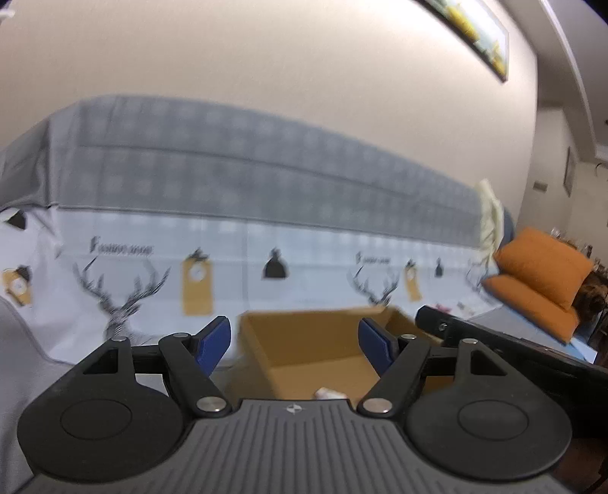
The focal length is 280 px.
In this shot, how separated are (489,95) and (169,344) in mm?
1700

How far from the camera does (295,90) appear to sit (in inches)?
28.28

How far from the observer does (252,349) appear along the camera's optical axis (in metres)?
0.30

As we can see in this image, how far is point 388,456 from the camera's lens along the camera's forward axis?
4.2 centimetres

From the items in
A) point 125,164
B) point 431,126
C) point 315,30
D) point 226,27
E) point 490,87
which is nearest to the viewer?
point 125,164

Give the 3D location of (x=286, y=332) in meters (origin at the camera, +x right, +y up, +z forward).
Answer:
(-0.013, -0.111, 0.395)

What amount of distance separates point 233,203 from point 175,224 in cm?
13.1

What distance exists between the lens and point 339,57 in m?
0.73

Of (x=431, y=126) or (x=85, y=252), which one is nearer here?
(x=85, y=252)

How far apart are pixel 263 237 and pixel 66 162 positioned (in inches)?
17.95

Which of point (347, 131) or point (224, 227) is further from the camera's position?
point (347, 131)

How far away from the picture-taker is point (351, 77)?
77.0cm

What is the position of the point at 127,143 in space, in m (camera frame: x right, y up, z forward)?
(-0.335, 0.222, 0.460)

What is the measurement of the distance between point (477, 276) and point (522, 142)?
3.836 ft

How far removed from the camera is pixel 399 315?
463mm

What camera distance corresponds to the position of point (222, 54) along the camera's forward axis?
605 millimetres

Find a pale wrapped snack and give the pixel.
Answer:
(330, 393)

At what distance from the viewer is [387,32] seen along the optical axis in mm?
759
